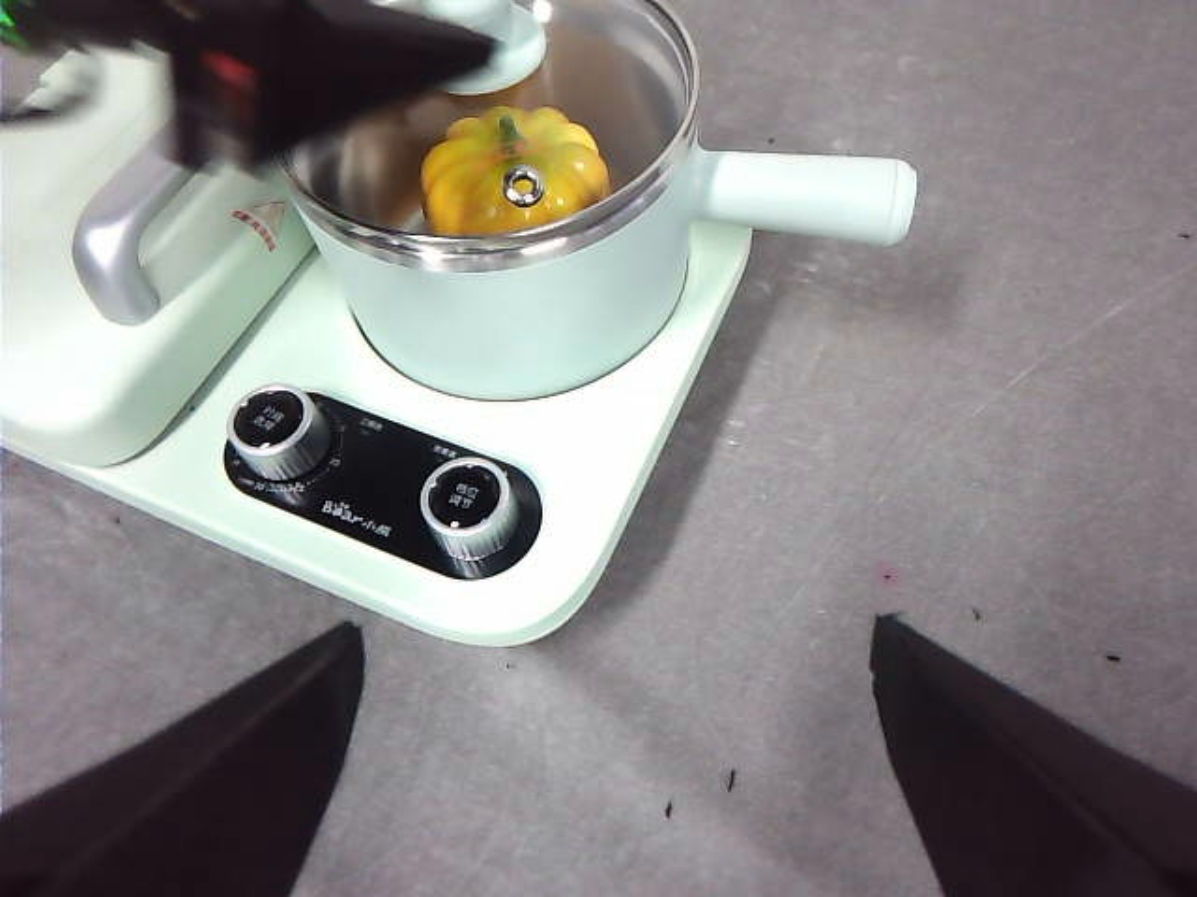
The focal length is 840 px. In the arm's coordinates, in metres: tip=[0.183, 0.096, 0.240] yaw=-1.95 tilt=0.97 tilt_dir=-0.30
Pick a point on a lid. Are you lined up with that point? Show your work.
Lid: pixel (618, 73)
Where the gripper would land if it went straight down: (676, 872)
Error right in the picture ≈ -0.009 m
Error up in the picture ≈ 0.272 m
Picture right, in the arm's axes = (cos(yaw), sin(yaw)) = (cos(-1.95), sin(-1.95)) = (-0.370, -0.929)
Picture up, in the arm's axes = (-sin(yaw), cos(yaw)) = (0.929, -0.370)
Move = error right × picture right + error up × picture up = -0.009 × (-0.370, -0.929) + 0.272 × (0.929, -0.370) = (0.256, -0.092) m
New position = tip + move = (0.183, 0.096) + (0.256, -0.092) = (0.439, 0.004) m
Distance to move = √(0.256² + (-0.092)²) = 0.272 m
Lined up (within 0.02 m)? 0.272 ≥ 0.02, so no
